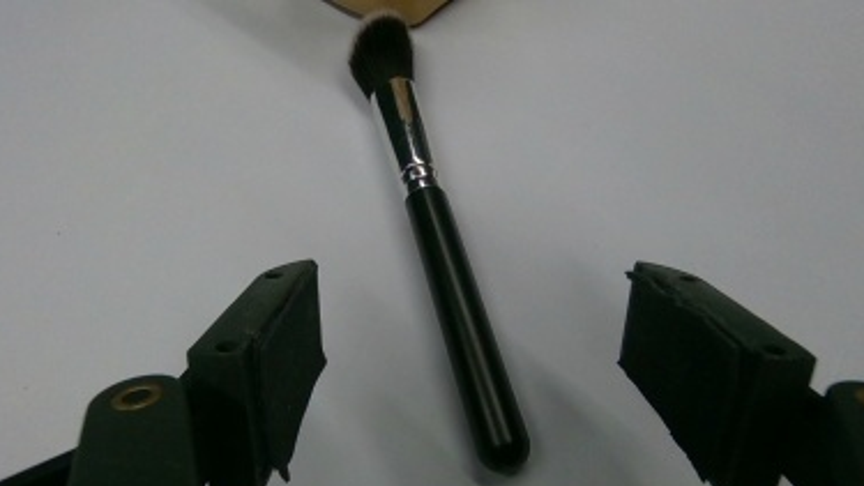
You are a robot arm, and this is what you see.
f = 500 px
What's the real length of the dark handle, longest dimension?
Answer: 74 millimeters
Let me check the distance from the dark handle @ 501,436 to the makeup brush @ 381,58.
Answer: 121 millimeters
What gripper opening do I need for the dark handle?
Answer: 11 millimeters
